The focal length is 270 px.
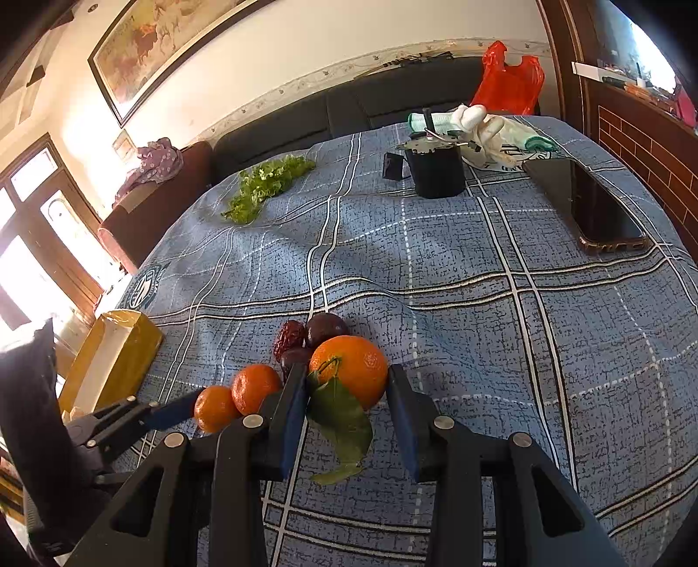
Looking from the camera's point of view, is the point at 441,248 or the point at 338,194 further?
the point at 338,194

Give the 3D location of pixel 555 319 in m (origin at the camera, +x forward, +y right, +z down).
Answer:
(0.122, 0.124, 0.011)

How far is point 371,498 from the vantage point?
107 millimetres

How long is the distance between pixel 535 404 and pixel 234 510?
0.137 meters

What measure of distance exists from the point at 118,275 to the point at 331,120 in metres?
2.520

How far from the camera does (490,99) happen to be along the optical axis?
0.659m

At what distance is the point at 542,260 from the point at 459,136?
150mm

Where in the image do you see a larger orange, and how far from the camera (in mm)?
(349, 366), 107 mm

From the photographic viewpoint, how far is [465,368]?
12.2cm

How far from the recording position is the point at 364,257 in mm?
222

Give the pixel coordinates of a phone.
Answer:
(598, 210)

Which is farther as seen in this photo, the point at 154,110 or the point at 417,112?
the point at 154,110

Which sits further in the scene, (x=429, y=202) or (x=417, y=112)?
(x=417, y=112)

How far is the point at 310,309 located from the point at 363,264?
0.055m

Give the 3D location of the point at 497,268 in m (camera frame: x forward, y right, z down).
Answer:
(0.161, 0.104, -0.023)

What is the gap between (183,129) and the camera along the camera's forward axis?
1.425 m

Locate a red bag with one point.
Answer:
(508, 80)

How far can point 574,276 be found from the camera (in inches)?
5.18

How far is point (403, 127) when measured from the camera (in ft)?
1.300

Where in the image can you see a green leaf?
[340, 419]

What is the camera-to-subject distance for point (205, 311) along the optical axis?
10.05 inches
